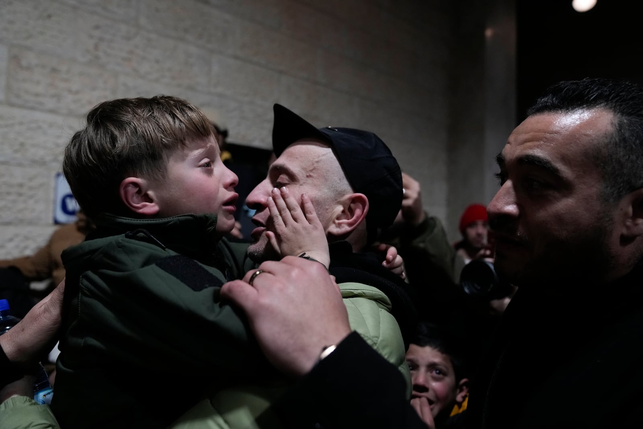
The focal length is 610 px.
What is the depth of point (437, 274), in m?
1.552
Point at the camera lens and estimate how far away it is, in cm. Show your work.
Location: (478, 278)
Endpoints: (478, 259), (480, 296)
Size in the image = √((480 - 478)² + (296 - 259)²) = 37 px
Physical size ≈ 8.0 cm
Depth = focal length · physical size / size in the image = 610 · 8.0 / 37 = 131.9 cm
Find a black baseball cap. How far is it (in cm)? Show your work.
Location: (352, 161)
Endpoints: (274, 107), (401, 199)
Size in the image = √((401 - 274)² + (199 - 107)²) = 157 px
Physical size ≈ 28.9 cm
Depth = focal length · physical size / size in the image = 610 · 28.9 / 157 = 112.3 cm
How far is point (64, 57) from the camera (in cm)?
171.8
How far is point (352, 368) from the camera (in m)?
0.726
